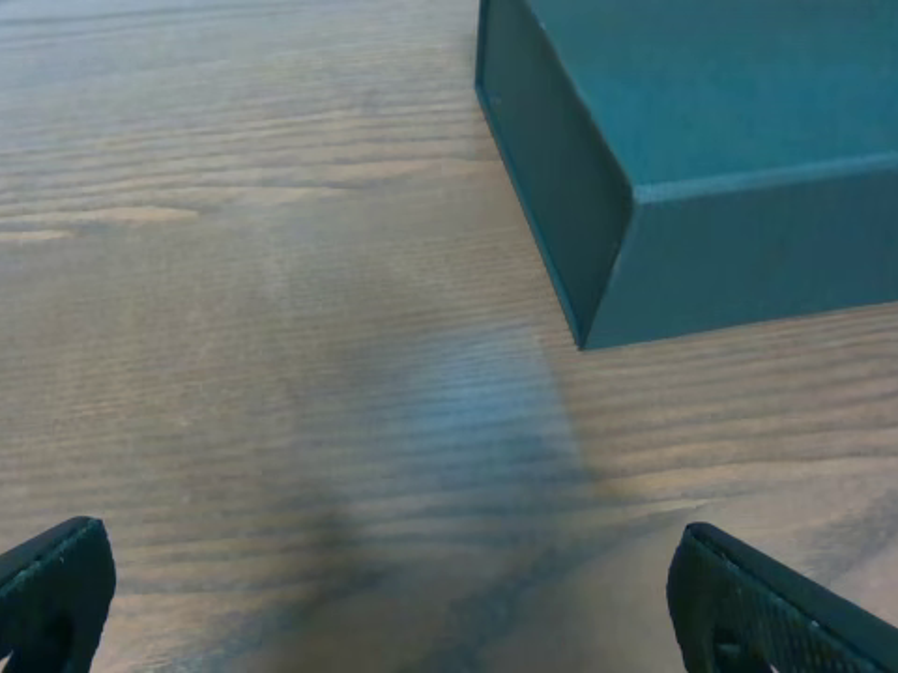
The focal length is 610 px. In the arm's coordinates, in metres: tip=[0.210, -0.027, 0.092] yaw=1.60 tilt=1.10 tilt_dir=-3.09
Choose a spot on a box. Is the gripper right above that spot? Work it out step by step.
Box: at (738, 137)
Where the gripper would land: (398, 660)
Gap right in the image: about 0.107 m
Gap up in the image: about 0.130 m
Image right, in the arm's axes = (cos(yaw), sin(yaw)) = (cos(1.60), sin(1.60)) = (-0.029, 1.000)
Image up, in the arm's axes = (-sin(yaw), cos(yaw)) = (-1.000, -0.029)
Move = gap right * image right + gap up * image up = 0.107 * (-0.029, 1.000) + 0.130 * (-1.000, -0.029) = (-0.133, 0.103) m
Goal = tip + move = (0.210, -0.027) + (-0.133, 0.103) = (0.077, 0.076) m
Length of the move = sqrt((-0.133)^2 + 0.103^2) = 0.168 m
Lined up (within 0.02 m)? 0.168 >= 0.02, so no
